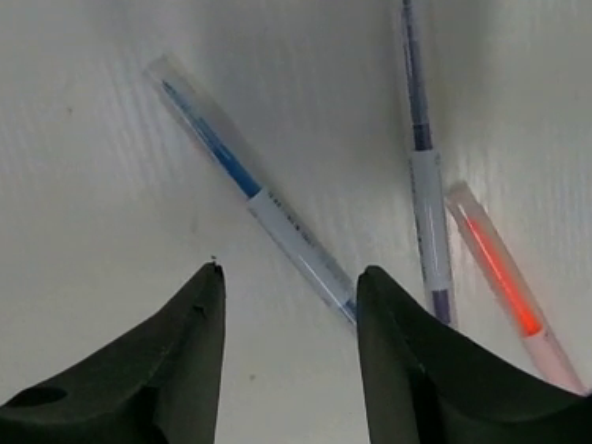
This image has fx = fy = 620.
### what depth is pixel <261, 296> at
(Unit: centimeters) Tell me briefly.
That's 22 centimetres.

### Locate a blue pen with one point.
<251, 193>

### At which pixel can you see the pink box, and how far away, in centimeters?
There isn't a pink box in this view.

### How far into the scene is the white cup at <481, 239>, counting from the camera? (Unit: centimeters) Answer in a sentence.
I don't see the white cup anywhere in the frame.

### Where in the image do you see a red pen, and how far from the camera (in centimeters)?
<504, 280>, 21 centimetres

### Distance of pixel <307, 226> from the lens? (Unit: centimeters) Tell me briefly.
Close to 21 centimetres.

